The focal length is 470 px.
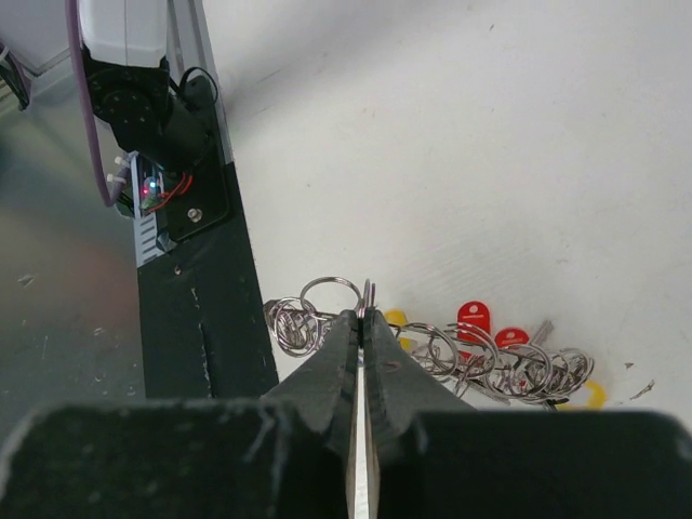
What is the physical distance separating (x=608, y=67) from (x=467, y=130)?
0.377 feet

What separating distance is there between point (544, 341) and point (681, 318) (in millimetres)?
81

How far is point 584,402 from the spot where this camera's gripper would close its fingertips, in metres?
0.202

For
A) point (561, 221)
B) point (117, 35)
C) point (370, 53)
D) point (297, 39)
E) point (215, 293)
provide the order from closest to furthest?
1. point (561, 221)
2. point (117, 35)
3. point (215, 293)
4. point (370, 53)
5. point (297, 39)

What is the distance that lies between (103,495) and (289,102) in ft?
1.556

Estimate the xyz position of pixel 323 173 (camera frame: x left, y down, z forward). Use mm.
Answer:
(19, -77, 421)

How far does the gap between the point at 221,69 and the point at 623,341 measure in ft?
1.573

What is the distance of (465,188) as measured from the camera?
362 mm

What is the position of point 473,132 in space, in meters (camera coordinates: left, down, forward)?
(-0.104, -0.104, 0.377)

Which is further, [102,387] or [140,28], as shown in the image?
[102,387]

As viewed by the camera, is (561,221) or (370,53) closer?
(561,221)

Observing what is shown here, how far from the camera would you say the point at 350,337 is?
11.6cm

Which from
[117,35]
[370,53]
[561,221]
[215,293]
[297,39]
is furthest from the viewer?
[297,39]

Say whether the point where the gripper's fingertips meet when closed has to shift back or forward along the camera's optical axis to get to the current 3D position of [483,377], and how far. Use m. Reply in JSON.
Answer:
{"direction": "forward", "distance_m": 0.152}

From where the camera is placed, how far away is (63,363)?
1.517 feet

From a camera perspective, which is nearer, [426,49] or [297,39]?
[426,49]

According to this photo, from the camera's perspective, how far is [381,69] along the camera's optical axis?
0.440m

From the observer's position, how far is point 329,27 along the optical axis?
48.8 cm

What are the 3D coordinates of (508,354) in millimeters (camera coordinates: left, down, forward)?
(-107, 62, 302)

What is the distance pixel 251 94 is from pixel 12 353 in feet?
1.204

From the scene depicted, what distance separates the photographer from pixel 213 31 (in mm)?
562

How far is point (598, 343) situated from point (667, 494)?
29.5 cm

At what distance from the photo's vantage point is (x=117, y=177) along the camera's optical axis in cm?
52.8

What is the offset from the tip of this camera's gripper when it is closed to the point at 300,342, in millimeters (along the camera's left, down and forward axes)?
(41, 46, 219)

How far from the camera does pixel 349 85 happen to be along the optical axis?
1.468 feet

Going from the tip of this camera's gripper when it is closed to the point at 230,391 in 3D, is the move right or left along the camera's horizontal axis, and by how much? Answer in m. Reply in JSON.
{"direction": "left", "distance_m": 0.098}

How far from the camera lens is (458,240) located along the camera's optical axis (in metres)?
0.348
